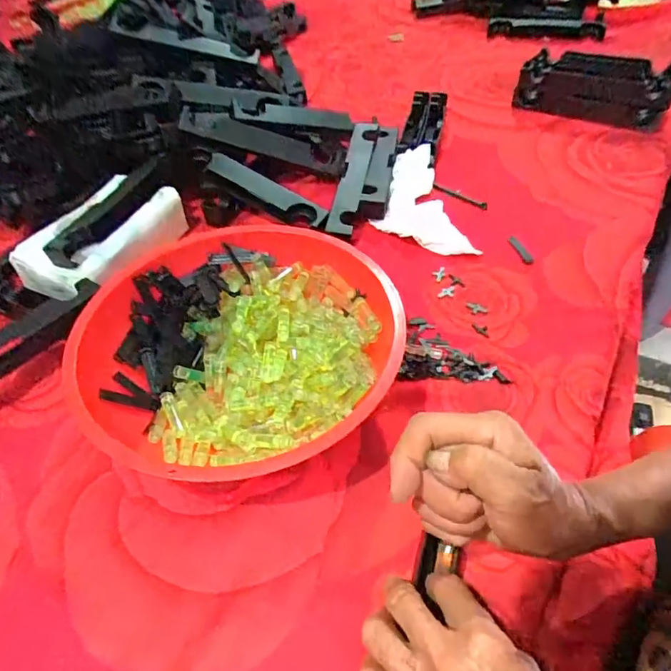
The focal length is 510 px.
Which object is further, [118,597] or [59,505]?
[59,505]

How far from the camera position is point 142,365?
432 mm

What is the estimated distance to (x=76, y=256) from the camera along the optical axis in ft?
1.662

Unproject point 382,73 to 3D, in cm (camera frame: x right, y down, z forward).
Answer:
(8.5, -46.8, 91.8)

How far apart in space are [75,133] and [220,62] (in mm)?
242

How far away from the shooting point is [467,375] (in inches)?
17.40

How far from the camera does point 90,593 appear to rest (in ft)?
1.060

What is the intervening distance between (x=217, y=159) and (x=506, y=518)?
508 mm

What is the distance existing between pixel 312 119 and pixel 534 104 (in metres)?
0.347

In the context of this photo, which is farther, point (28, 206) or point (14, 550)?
point (28, 206)

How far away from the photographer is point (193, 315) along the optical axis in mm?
454

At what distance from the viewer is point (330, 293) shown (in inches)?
18.34

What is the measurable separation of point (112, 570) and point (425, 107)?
70.7 centimetres

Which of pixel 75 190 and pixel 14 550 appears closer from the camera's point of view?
pixel 14 550

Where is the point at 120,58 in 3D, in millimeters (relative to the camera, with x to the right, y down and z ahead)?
(-275, -354, 658)

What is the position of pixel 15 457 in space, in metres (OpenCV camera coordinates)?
(-0.250, 0.095, 0.401)

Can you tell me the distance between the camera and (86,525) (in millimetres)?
355

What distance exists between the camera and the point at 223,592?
320 mm

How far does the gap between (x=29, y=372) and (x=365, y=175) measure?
0.410m

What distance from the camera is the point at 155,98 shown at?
0.647m

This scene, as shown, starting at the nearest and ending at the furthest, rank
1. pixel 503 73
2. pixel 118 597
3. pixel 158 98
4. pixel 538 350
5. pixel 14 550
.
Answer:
pixel 118 597
pixel 14 550
pixel 538 350
pixel 158 98
pixel 503 73

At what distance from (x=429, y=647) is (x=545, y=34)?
1.032 metres

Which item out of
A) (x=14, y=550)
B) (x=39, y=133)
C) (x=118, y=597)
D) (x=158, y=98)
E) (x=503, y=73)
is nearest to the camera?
(x=118, y=597)
